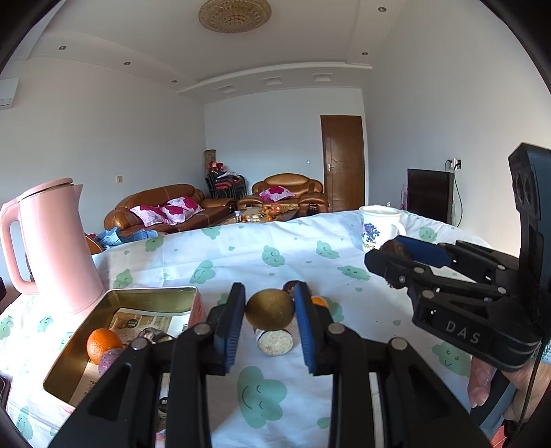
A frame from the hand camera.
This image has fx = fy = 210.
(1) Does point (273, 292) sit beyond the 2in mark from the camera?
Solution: Yep
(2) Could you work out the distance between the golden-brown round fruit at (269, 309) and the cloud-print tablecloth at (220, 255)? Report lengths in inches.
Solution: 12.9in
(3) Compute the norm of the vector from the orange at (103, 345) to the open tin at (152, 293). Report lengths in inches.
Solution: 4.4in
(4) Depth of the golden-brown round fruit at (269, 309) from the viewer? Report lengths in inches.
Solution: 4.4in
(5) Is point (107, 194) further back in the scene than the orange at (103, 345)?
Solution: Yep
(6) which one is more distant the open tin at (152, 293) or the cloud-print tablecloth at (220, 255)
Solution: The cloud-print tablecloth
